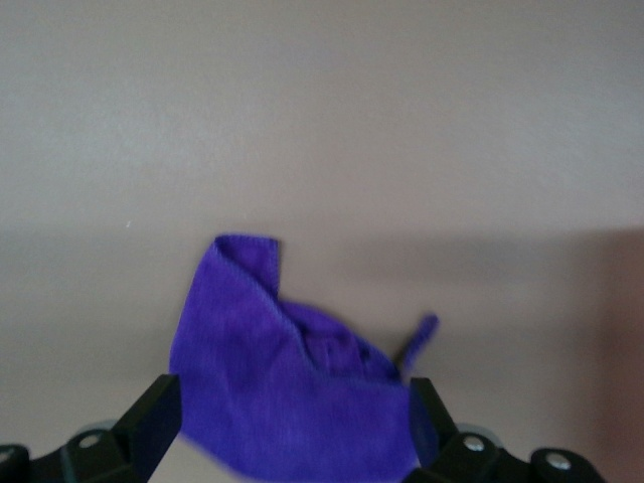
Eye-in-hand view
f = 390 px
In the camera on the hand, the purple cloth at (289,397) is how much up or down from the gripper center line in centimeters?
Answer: Nudge it 4.9 cm down.
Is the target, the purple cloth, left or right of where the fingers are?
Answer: Left.
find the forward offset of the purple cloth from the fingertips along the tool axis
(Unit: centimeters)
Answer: 8.0 cm forward.
